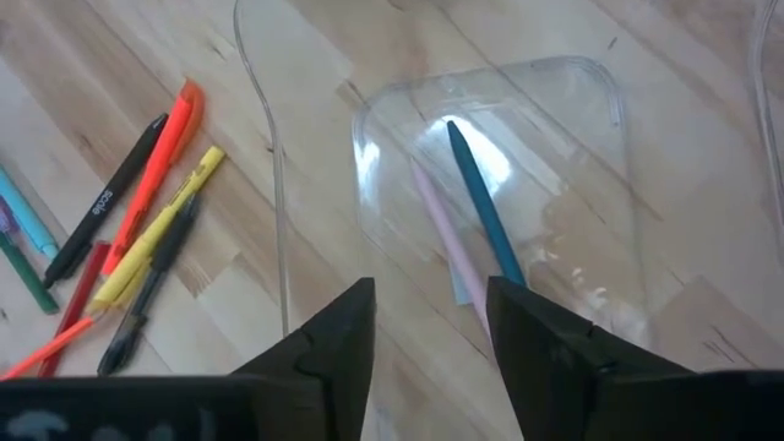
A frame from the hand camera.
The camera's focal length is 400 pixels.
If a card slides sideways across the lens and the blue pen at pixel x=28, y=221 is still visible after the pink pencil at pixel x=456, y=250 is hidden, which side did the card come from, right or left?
Right.

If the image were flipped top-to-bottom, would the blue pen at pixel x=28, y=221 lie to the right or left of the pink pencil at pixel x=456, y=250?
Left.

